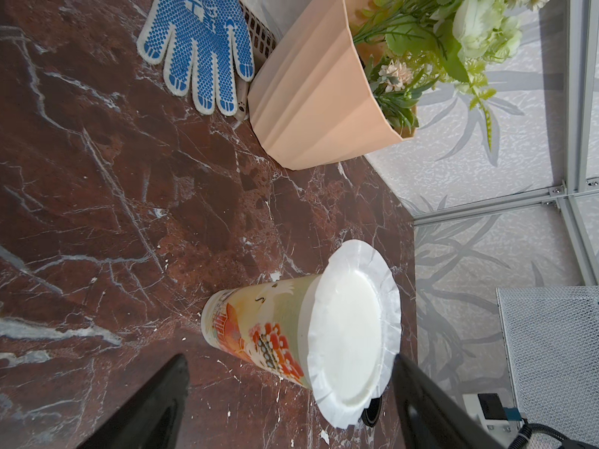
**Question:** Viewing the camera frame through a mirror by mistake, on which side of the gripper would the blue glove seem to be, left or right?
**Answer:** right

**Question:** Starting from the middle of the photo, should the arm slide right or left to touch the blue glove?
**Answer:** left

